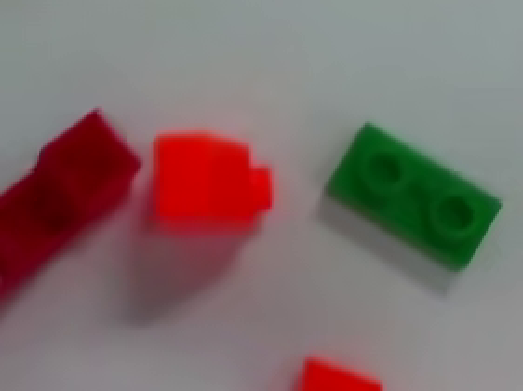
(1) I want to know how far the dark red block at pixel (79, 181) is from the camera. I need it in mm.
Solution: 229
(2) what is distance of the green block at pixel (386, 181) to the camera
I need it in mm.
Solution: 227
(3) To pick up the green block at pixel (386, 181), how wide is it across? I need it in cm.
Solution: 1.6
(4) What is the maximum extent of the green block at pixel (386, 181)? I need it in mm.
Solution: 30
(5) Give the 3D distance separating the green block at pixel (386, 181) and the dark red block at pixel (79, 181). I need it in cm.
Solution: 6.1
